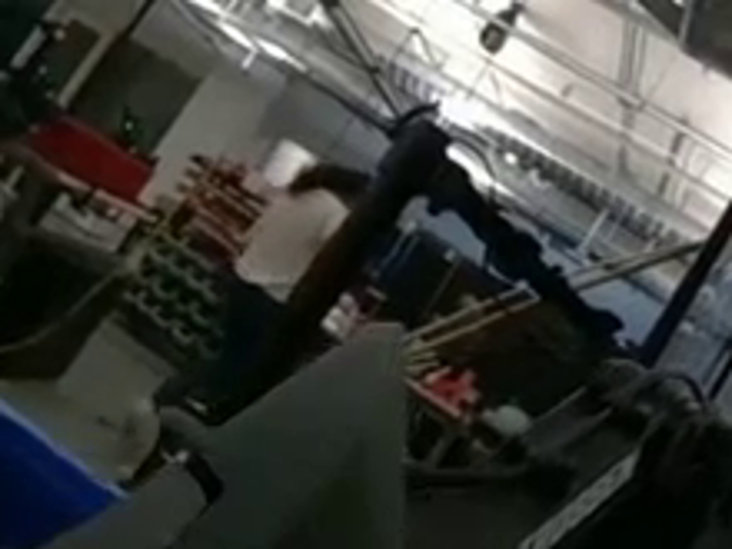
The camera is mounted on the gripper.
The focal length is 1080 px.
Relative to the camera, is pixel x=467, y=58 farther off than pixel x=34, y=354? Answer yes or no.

yes

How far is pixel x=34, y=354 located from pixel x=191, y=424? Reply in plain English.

It comes to 2.95 m.

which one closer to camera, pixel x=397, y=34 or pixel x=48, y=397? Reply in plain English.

Pixel x=48, y=397, I think.

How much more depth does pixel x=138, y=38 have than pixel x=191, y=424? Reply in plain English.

By about 4.08 m.

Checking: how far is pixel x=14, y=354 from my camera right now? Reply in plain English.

That's 3.83 m.

